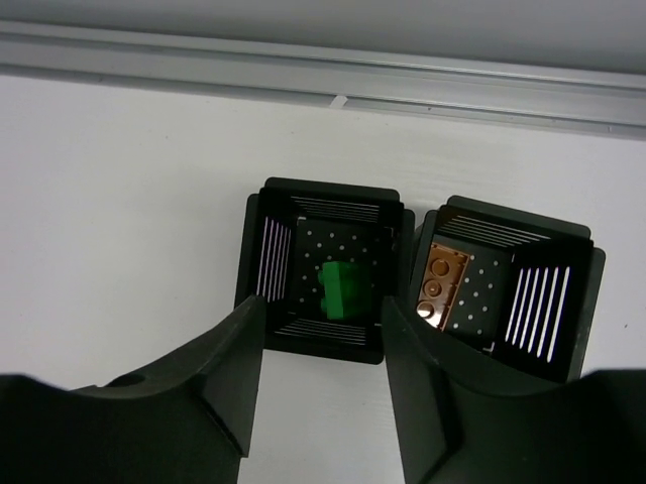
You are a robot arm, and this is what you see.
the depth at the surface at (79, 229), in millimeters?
322 millimeters.

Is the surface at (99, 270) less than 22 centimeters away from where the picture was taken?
No.

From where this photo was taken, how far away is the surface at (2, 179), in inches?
13.1 inches.

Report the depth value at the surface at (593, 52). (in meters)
0.295 meters.

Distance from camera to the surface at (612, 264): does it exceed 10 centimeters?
Yes.

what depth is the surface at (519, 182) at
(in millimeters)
294 millimeters.

